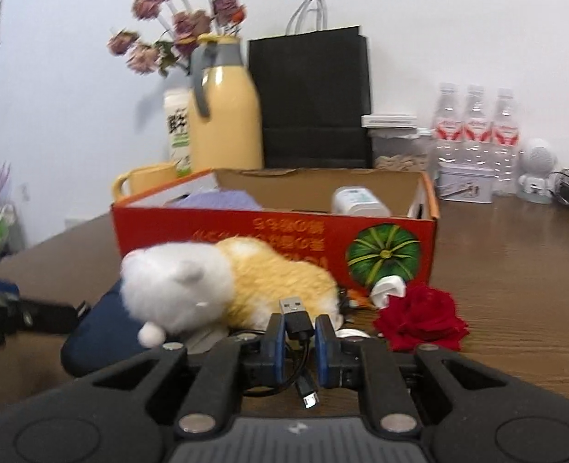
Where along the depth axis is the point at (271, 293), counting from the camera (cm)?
19.9
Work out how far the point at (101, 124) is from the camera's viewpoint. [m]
1.024
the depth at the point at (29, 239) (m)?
1.486
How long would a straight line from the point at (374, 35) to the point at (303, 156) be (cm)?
32.3
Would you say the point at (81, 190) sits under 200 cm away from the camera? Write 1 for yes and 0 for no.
1
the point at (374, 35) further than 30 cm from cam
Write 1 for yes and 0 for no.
1
